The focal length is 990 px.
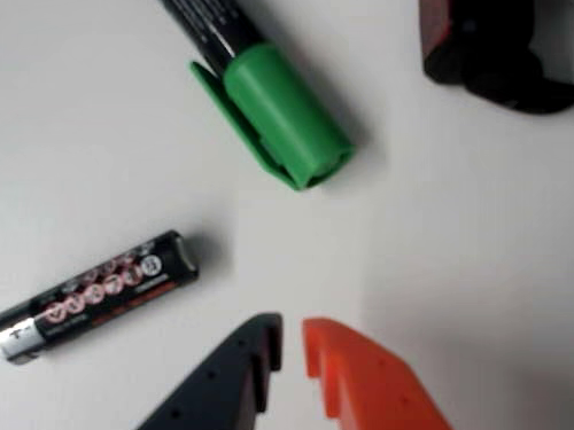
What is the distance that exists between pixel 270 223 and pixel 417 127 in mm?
30

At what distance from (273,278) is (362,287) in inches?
0.60

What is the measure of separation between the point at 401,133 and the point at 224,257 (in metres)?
0.037

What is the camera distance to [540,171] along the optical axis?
17.0cm

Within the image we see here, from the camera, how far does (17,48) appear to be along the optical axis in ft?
0.582

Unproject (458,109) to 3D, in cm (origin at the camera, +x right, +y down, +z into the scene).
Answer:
(2.9, -1.8, 17.0)

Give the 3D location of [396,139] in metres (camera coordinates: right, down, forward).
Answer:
(0.019, -0.013, 0.170)

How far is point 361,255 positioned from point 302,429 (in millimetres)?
31

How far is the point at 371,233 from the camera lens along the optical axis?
0.170 meters

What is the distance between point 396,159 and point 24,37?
69 millimetres

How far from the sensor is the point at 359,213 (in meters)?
0.170

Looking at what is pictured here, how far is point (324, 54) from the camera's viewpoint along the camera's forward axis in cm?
17.2

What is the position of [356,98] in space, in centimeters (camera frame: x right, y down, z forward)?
(1.2, -2.0, 17.1)

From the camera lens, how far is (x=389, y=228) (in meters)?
0.170

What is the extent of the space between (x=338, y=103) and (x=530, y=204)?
0.037 meters

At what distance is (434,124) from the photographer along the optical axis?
170 millimetres

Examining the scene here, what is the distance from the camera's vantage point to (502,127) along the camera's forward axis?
0.170 metres

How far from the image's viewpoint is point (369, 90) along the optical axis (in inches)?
6.73
